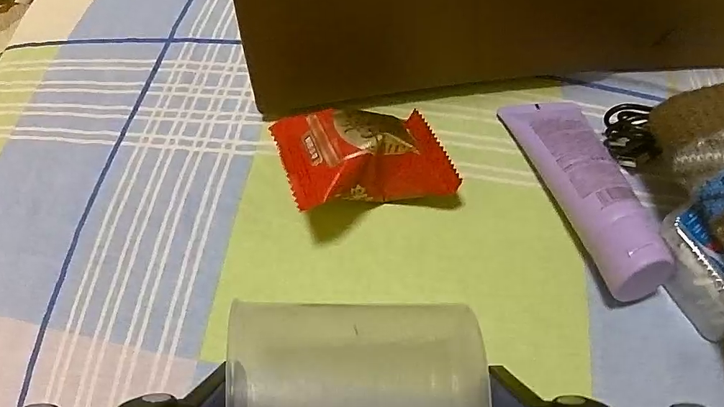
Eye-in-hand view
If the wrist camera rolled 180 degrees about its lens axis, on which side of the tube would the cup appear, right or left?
Right
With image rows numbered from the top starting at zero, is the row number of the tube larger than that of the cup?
No
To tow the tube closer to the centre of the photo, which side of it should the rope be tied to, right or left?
Left
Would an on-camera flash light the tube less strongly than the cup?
Yes
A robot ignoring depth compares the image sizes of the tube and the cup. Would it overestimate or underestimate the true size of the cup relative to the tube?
Overestimate
